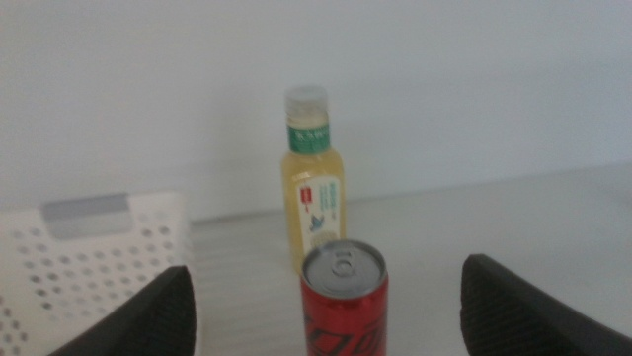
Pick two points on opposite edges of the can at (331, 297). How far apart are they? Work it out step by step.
Actual size ≈ 5.3 cm
Edges: (302, 297), (386, 297)
Apparent size = 386 - 302 = 84 px
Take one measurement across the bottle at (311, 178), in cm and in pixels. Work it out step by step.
Actual size ≈ 6.1 cm
Edges: (282, 181), (343, 175)
Apparent size = √((343 - 282)² + (181 - 175)²) = 61 px
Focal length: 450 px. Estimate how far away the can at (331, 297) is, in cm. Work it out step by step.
Distance from the camera = focal length × actual size / apparent size = 450 × 5.3 / 84 = 28.4 cm
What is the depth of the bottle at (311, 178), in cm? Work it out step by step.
Distance from the camera = focal length × actual size / apparent size = 450 × 6.1 / 61 = 45.0 cm
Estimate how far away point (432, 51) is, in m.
0.55
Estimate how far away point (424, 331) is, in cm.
41.9
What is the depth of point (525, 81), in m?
0.58
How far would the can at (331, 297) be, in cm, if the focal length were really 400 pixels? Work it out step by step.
Distance from the camera = focal length × actual size / apparent size = 400 × 5.3 / 84 = 25.2 cm
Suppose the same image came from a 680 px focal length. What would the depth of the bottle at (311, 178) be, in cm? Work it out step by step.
Distance from the camera = focal length × actual size / apparent size = 680 × 6.1 / 61 = 68.0 cm
